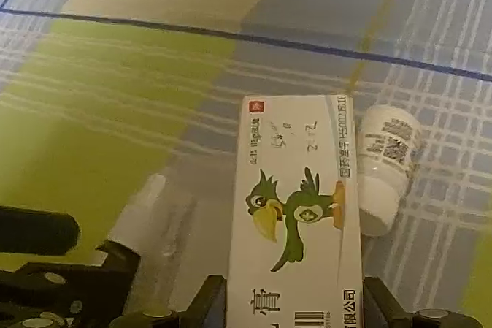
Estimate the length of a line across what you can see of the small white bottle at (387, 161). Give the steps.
Real span ≈ 5.2 cm
Edges: (384, 235), (390, 106)
Span in the image = √((390 - 384)² + (235 - 106)²) = 129 px
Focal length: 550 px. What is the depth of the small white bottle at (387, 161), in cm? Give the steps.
Distance = focal length · real span / span in the image = 550 · 5.2 / 129 = 22.2 cm
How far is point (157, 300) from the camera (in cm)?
22.3
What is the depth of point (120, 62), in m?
0.307
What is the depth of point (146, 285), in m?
0.227
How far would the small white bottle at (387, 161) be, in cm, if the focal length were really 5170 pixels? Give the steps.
Distance = focal length · real span / span in the image = 5170 · 5.2 / 129 = 208.4 cm
